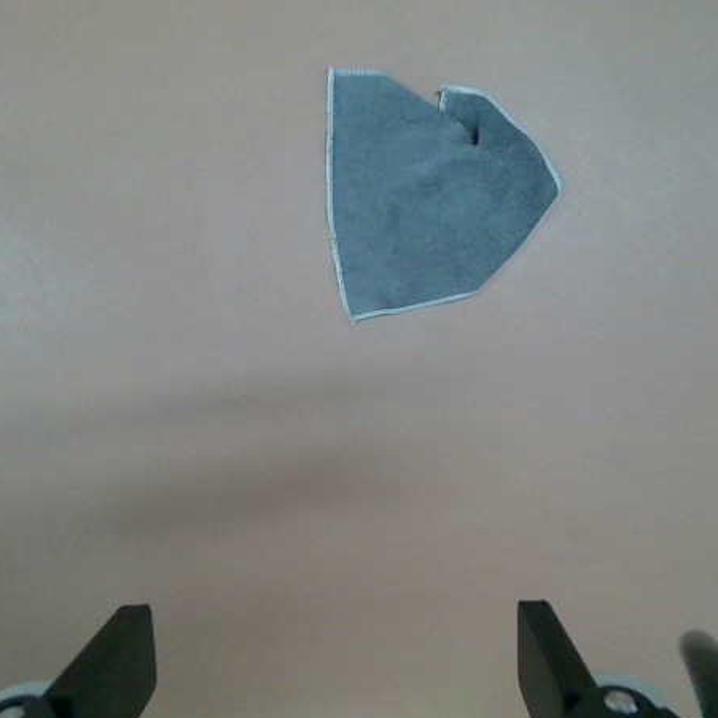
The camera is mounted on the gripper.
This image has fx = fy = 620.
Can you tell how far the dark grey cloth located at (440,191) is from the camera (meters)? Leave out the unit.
0.601
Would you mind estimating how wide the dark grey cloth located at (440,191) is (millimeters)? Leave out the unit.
223
